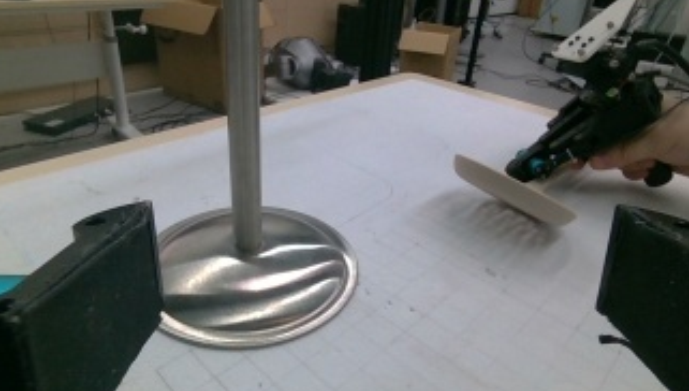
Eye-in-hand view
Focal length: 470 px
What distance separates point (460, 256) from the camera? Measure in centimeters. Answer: 34.6 cm
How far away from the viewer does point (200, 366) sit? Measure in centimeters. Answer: 24.1 cm
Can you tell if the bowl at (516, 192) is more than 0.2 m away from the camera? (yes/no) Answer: yes
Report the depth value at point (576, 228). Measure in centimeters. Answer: 39.4 cm
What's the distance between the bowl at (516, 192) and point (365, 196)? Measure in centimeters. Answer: 12.5 cm
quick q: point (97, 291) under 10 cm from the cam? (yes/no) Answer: yes
